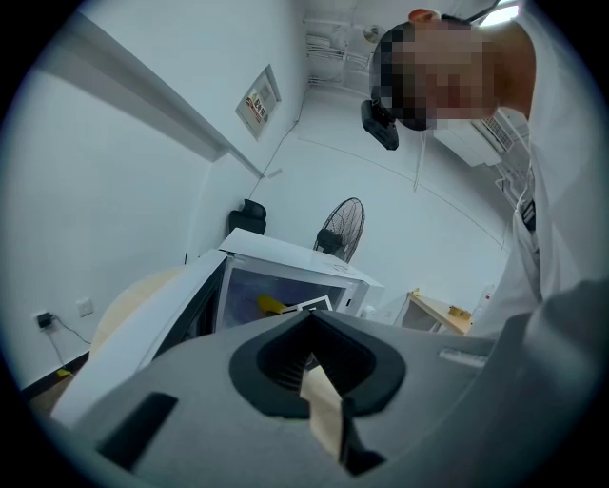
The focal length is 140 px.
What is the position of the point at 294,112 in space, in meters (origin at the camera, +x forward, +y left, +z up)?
(1.436, 0.159, 1.609)

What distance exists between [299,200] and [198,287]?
63.01 inches

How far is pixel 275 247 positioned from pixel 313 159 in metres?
1.542

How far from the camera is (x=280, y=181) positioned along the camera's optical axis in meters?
1.616

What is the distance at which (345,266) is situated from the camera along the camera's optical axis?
0.477m

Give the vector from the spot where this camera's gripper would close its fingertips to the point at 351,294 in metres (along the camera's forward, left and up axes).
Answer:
(0.264, -0.114, -0.093)

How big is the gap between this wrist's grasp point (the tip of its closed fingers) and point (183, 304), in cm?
10.6

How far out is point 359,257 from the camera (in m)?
1.649

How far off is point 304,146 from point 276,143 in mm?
339

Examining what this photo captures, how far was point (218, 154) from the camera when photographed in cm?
90.0

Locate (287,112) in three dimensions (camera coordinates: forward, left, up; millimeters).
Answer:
(1311, 221, 1474)

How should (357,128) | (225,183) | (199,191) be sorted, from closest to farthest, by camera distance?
1. (199,191)
2. (225,183)
3. (357,128)

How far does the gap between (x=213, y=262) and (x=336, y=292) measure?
32.1 centimetres

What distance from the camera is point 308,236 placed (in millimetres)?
1661

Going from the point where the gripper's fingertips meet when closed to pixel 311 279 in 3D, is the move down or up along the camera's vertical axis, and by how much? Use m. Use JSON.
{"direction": "down", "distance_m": 0.031}

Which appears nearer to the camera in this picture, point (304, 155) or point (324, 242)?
point (324, 242)

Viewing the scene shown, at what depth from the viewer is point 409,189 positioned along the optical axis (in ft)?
4.997

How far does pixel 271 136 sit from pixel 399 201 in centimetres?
163.5

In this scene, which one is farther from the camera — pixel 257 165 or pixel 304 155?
pixel 304 155

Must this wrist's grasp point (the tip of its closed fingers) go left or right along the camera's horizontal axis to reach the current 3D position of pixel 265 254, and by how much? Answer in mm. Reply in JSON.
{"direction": "left", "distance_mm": 97}

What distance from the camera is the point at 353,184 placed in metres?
1.573

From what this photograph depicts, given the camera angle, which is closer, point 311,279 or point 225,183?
point 311,279

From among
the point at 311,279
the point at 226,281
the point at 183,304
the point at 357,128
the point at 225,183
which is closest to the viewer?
the point at 183,304

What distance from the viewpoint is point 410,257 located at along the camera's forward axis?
1.605 m

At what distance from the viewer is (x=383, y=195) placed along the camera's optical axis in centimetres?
156.0

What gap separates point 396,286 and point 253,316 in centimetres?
187.2

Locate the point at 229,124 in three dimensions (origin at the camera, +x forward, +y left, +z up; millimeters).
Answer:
(730, 514, 782)
